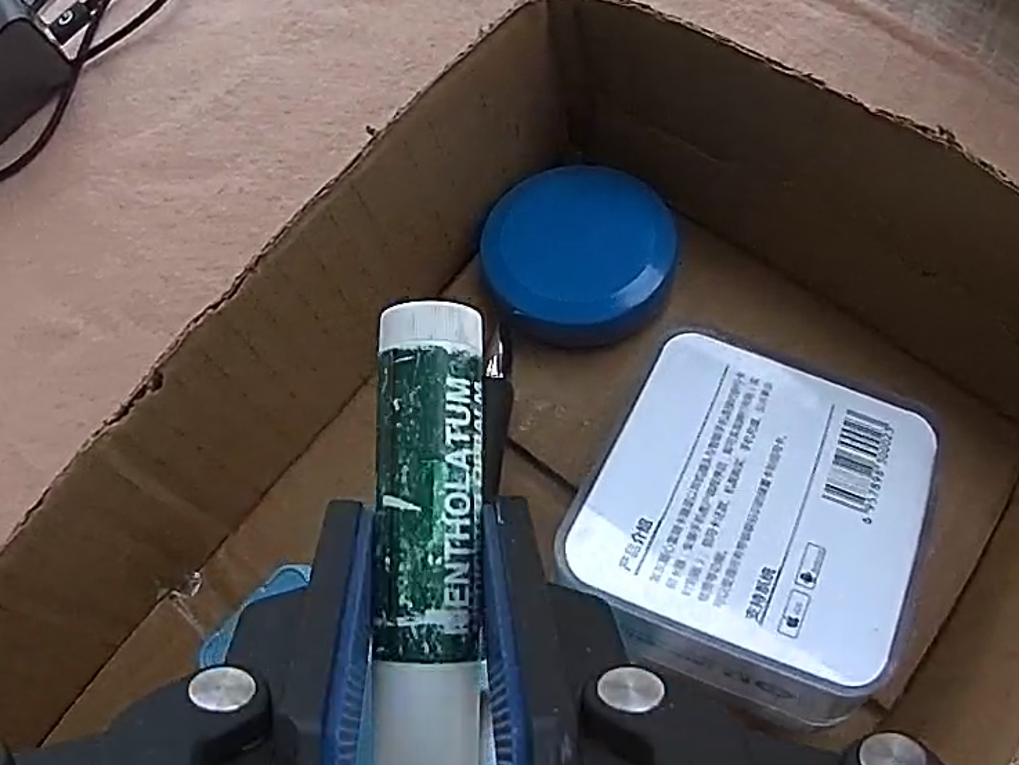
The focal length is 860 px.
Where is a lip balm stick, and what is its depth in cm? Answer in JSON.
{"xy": [432, 339], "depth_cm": 12.3}
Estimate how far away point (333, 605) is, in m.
0.093
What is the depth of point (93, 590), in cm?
18.2
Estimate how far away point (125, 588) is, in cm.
19.1
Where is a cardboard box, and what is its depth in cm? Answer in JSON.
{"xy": [846, 240], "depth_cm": 18.9}
